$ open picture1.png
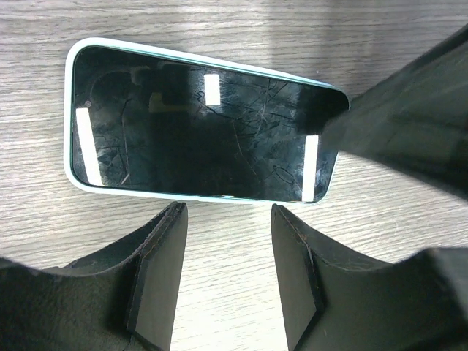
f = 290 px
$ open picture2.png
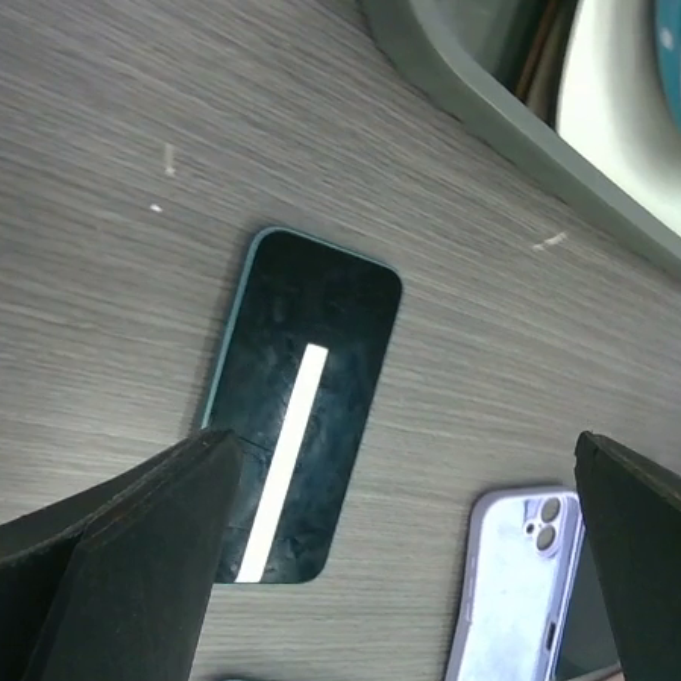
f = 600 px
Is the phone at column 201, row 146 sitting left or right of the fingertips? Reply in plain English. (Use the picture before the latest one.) My answer: left.
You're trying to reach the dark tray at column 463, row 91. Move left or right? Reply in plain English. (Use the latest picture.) Hmm, right.
